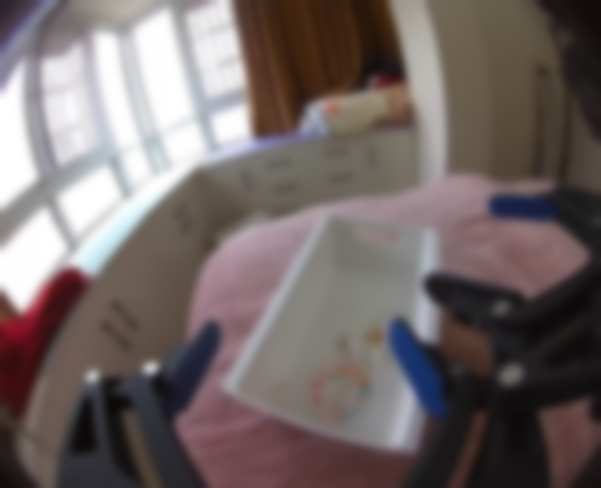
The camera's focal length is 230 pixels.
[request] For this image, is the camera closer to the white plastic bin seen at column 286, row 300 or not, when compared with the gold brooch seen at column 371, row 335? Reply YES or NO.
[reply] YES.
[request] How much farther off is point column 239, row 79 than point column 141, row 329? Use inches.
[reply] Roughly 31.9 inches.
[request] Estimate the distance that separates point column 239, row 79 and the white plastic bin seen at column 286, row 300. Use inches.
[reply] Roughly 80.8 inches.
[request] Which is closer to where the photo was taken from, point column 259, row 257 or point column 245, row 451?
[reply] Point column 245, row 451.
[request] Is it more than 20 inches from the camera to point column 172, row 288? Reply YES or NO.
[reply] YES.
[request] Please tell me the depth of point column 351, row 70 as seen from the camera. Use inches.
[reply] Roughly 47.8 inches.
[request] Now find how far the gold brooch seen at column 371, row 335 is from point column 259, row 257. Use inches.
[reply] Roughly 10.3 inches.
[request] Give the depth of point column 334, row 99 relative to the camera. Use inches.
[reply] Roughly 44.1 inches.
